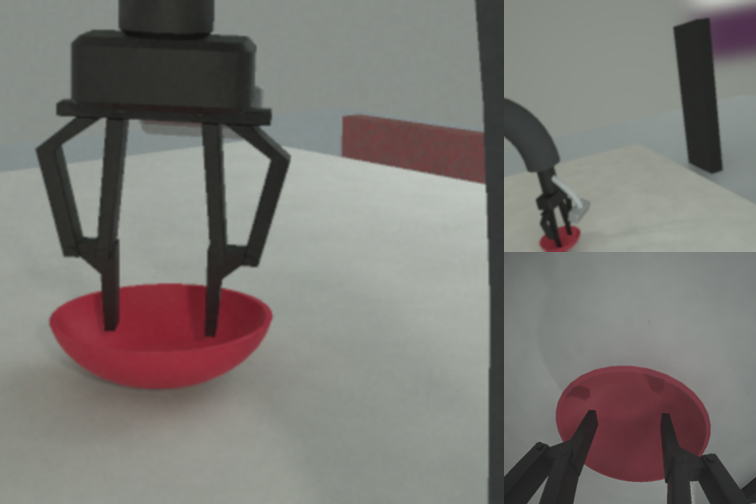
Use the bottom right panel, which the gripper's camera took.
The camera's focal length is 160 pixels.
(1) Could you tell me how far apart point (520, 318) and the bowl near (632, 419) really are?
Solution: 120 mm
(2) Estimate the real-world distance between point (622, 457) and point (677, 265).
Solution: 149 mm
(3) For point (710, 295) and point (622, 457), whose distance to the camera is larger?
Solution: point (622, 457)
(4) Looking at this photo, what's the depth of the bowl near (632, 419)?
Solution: 117 mm
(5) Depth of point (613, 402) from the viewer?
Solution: 113 mm
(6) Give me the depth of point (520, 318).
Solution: 101 mm
